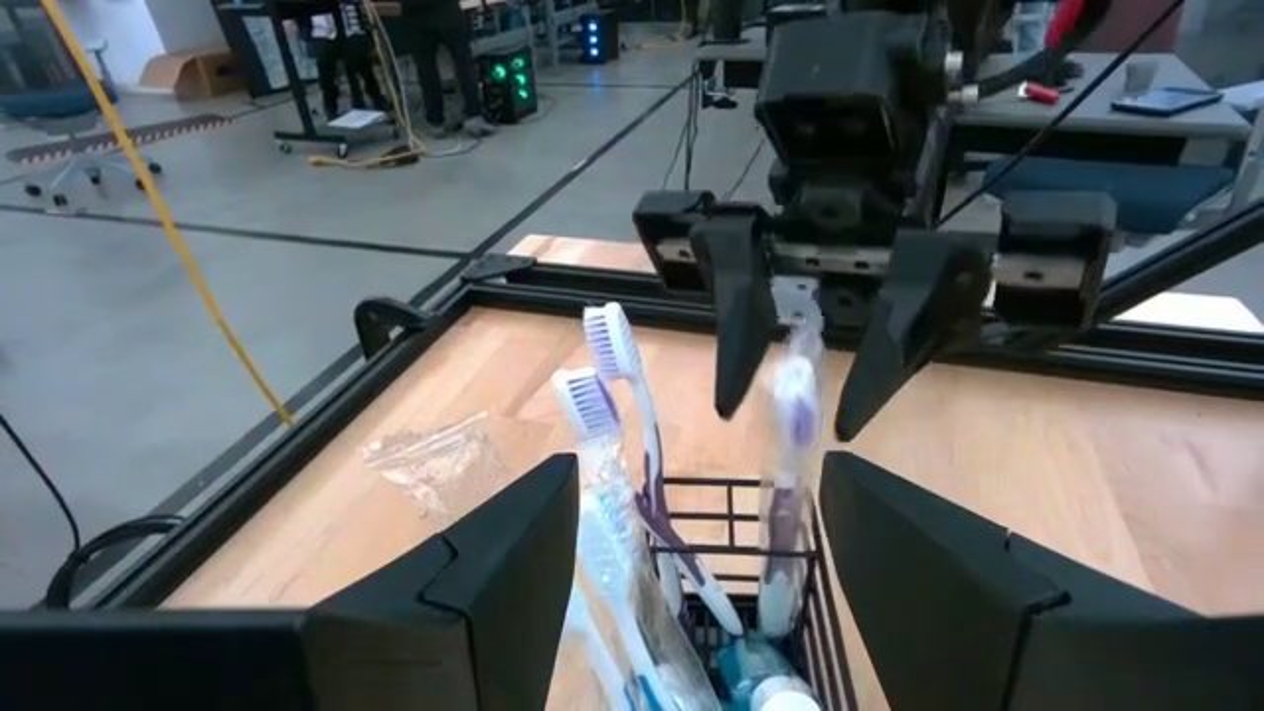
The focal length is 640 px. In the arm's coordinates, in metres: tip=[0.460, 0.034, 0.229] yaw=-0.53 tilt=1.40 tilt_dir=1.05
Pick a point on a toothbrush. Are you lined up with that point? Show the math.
Toothbrush: pixel (607, 328)
Going straight down, the gripper lands: below the image
Offset right in the image ≈ -0.022 m
Offset up in the image ≈ 0.123 m
Image right, in the arm's axes = (cos(yaw), sin(yaw)) = (cos(-0.53), sin(-0.53)) = (0.863, -0.506)
Image up, in the arm's axes = (-sin(yaw), cos(yaw)) = (0.506, 0.863)
Move = offset right × image right + offset up × image up = -0.022 × (0.863, -0.506) + 0.123 × (0.506, 0.863) = (0.043, 0.117) m
Goal = tip + move = (0.460, 0.034) + (0.043, 0.117) = (0.503, 0.151) m
Distance to move = √(0.043² + 0.117²) = 0.125 m
Lined up (within 0.02 m)? 0.125 ≥ 0.02, so no
